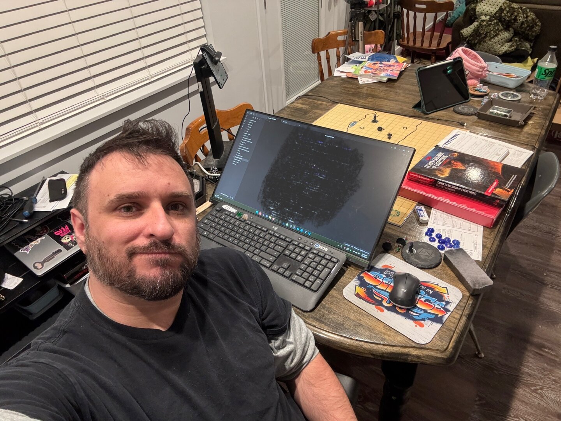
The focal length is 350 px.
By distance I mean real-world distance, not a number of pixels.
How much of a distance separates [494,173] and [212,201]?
3.06 ft

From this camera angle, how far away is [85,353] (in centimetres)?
64

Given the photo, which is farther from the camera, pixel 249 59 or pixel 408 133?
pixel 249 59

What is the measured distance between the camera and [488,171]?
113 cm

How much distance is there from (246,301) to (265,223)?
28 centimetres

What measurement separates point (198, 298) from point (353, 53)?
81.0 inches

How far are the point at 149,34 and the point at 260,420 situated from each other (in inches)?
85.3

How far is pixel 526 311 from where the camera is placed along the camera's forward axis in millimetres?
1769

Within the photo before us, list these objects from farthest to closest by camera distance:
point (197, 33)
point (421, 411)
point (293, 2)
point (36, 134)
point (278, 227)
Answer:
point (293, 2), point (197, 33), point (36, 134), point (421, 411), point (278, 227)

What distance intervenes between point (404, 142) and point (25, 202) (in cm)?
163

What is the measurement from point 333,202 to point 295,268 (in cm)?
21

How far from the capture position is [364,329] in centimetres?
83

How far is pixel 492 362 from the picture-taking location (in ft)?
5.19

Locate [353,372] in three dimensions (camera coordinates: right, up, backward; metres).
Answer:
(0.34, -0.74, -1.60)

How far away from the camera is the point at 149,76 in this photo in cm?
217

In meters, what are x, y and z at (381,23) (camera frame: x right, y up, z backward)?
(0.99, 1.84, -3.43)

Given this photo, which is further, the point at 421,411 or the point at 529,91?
the point at 529,91

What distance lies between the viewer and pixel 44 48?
1.69 metres

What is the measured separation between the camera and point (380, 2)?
3213 mm

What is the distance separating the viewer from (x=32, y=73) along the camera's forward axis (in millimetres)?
1683

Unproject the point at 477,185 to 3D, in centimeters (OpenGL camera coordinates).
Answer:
(61, 8, -108)

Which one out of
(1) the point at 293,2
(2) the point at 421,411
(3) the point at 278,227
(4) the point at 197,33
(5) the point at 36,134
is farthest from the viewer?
(1) the point at 293,2
